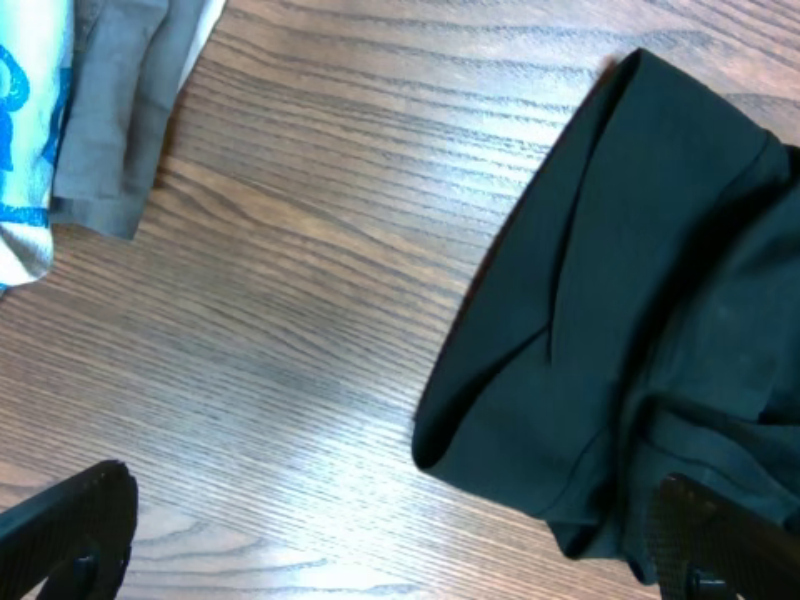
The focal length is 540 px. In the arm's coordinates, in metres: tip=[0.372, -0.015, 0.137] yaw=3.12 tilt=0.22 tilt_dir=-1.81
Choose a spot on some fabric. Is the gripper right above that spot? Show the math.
Fabric: at (690, 330)
Going straight down, the gripper lands at: (378, 298)
Offset right in the image ~ 0.132 m
Offset up in the image ~ -0.010 m
Image right, in the arm's axes = (cos(yaw), sin(yaw)) = (cos(3.12), sin(3.12)) = (-1.000, 0.022)
Image up, in the arm's axes = (-sin(yaw), cos(yaw)) = (-0.022, -1.000)
Move = offset right * image right + offset up * image up = 0.132 * (-1.000, 0.022) + (-0.010) * (-0.022, -1.000) = (-0.132, 0.013) m
New position = tip + move = (0.372, -0.015) + (-0.132, 0.013) = (0.240, -0.002) m
Length of the move = sqrt((-0.132)**2 + 0.013**2) = 0.133 m
Lined up (within 0.02 m)? 0.133 >= 0.02, so no
